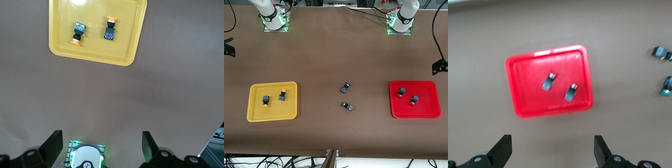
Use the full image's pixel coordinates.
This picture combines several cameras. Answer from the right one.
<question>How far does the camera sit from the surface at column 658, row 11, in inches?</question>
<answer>approx. 21 inches</answer>
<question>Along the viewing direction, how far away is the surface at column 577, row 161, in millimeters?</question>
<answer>approx. 636 millimeters</answer>
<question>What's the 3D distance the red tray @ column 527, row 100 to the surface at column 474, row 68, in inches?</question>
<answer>approx. 11 inches</answer>
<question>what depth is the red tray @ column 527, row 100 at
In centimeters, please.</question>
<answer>approx. 61 centimeters</answer>
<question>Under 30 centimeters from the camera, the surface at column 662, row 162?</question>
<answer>no</answer>
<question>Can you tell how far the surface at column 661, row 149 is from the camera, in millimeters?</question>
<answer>approx. 600 millimeters</answer>
